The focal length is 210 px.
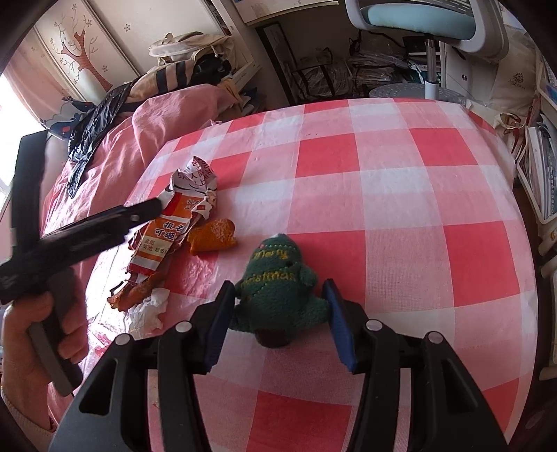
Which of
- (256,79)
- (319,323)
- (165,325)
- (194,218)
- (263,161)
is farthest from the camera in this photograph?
(256,79)

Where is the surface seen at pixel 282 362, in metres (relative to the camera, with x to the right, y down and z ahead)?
(0.002, 0.075, 0.109)

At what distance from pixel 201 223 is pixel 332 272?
0.412 ft

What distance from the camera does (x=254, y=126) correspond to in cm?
25.2

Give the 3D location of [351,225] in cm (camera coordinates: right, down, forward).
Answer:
(4.8, -0.6, 13.7)

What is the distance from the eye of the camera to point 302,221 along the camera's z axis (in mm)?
153

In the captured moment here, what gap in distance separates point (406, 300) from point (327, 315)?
0.049 meters

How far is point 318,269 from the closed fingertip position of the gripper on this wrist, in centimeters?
2.8

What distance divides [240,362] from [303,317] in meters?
0.059

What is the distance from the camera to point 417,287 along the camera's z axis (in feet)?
0.331

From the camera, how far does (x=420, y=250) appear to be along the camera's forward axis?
0.110 m

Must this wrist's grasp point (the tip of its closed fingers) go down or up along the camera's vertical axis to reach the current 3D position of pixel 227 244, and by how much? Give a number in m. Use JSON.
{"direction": "up", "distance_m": 0.029}

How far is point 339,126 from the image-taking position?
193 millimetres

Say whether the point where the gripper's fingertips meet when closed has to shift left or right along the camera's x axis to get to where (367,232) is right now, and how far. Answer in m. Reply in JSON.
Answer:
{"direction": "right", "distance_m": 0.057}

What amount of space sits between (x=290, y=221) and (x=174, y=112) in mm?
418

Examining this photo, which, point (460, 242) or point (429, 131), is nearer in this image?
point (460, 242)

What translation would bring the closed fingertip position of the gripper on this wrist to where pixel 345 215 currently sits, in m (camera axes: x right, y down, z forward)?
(0.045, -0.049, 0.013)

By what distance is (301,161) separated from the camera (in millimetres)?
186

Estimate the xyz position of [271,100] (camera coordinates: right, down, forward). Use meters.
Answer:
(-0.032, -0.639, 0.886)

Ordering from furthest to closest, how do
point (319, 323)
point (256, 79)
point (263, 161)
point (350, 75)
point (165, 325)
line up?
point (350, 75) > point (256, 79) > point (263, 161) > point (165, 325) > point (319, 323)

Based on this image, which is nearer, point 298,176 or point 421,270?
point 421,270

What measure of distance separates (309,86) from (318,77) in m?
0.073

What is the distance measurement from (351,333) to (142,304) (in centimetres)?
16.6

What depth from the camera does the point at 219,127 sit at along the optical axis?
29.0 cm

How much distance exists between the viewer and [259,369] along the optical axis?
11.0 cm

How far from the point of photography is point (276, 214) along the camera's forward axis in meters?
0.166

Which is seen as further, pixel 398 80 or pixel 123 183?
pixel 398 80
